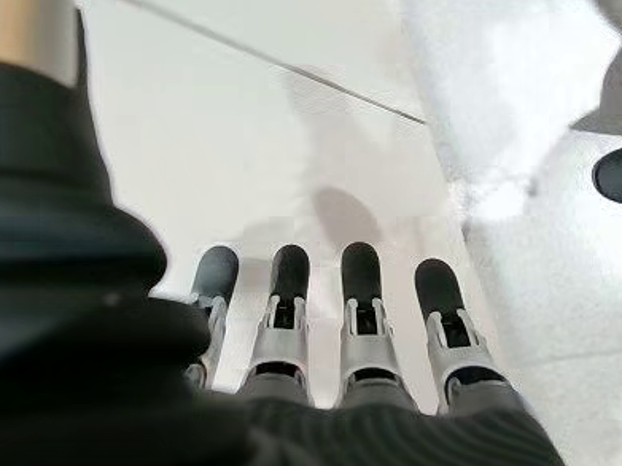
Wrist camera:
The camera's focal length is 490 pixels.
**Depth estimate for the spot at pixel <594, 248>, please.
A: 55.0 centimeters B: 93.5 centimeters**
A

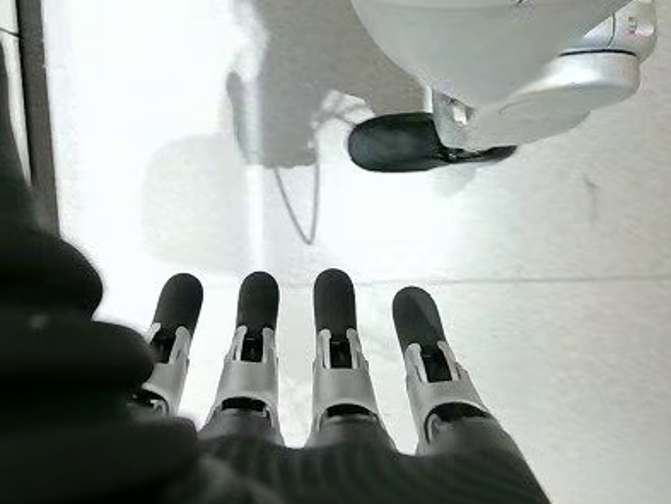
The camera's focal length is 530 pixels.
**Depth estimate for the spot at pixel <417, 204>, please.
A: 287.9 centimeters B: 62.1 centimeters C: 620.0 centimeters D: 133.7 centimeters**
B

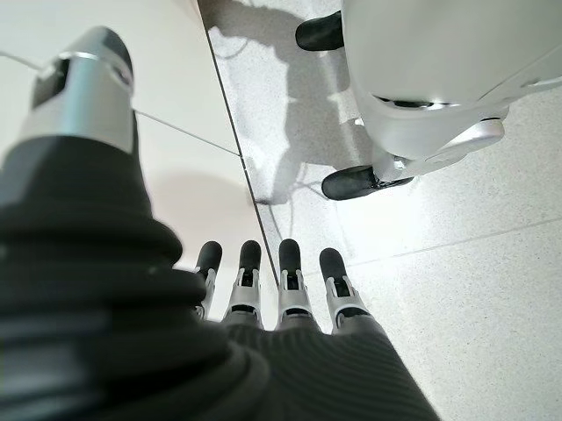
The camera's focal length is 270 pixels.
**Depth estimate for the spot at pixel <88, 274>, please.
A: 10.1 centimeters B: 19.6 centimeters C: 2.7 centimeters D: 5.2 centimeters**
D

